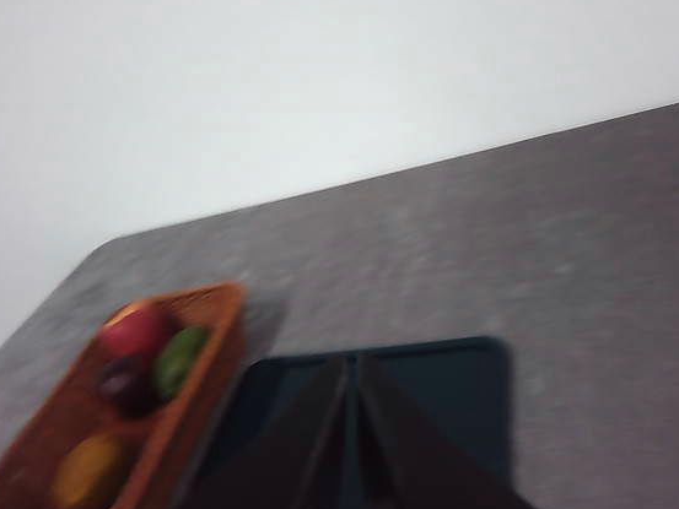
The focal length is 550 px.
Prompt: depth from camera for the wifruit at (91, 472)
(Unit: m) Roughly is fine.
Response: 0.47

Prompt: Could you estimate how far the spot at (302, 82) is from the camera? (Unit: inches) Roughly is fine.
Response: 30

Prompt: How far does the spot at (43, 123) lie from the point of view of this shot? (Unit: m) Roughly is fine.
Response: 0.92

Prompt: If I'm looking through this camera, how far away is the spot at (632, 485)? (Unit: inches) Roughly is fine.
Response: 13

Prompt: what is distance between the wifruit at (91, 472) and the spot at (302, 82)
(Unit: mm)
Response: 535

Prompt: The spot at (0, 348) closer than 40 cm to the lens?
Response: no

